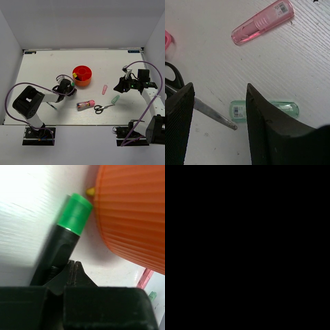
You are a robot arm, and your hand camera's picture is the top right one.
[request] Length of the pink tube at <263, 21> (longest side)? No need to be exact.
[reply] 9cm
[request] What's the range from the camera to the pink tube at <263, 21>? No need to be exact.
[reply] 26cm
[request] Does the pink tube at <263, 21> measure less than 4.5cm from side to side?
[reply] yes
